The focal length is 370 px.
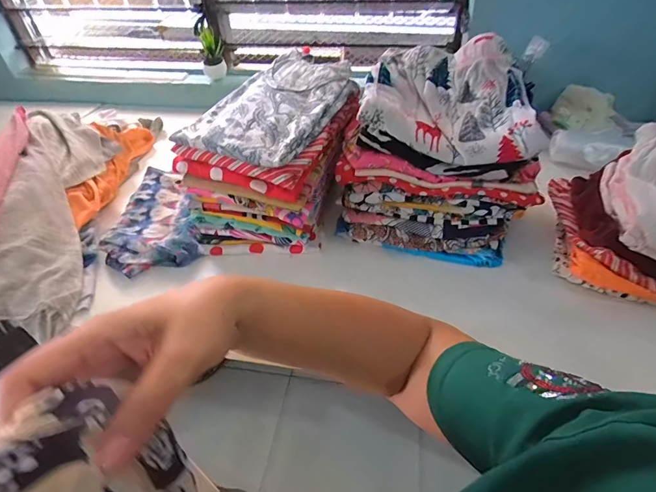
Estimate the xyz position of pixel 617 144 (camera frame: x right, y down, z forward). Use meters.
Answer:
(0.543, -0.190, 0.695)

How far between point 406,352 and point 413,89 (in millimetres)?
366

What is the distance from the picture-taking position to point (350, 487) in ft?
2.865

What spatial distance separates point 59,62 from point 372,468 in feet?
4.630

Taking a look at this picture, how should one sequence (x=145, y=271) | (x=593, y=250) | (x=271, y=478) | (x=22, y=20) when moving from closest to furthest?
1. (x=593, y=250)
2. (x=145, y=271)
3. (x=271, y=478)
4. (x=22, y=20)

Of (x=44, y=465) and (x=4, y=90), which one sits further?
(x=4, y=90)

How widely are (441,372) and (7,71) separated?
1.338 m

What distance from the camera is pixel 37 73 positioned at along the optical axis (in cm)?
106.1

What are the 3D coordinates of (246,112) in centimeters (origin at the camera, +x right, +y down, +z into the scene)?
(-10.8, -17.7, 49.3)

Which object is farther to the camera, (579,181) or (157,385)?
(579,181)

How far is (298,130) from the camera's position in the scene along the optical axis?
18.43 inches

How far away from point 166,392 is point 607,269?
52.2 centimetres

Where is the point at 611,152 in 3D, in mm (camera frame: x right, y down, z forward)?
(530, -175, 693)

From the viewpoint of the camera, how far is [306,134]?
477mm

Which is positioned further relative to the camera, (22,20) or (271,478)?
(22,20)

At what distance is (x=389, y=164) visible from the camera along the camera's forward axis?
1.604 feet

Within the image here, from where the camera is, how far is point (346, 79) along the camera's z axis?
0.545 meters

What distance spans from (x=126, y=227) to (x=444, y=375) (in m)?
0.543

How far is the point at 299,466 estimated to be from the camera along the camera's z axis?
0.899m

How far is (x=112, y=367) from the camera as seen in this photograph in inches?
8.06

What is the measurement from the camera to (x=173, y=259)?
22.02 inches

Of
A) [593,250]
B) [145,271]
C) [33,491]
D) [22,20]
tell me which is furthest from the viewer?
[22,20]

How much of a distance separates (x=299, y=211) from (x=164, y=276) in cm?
24.4
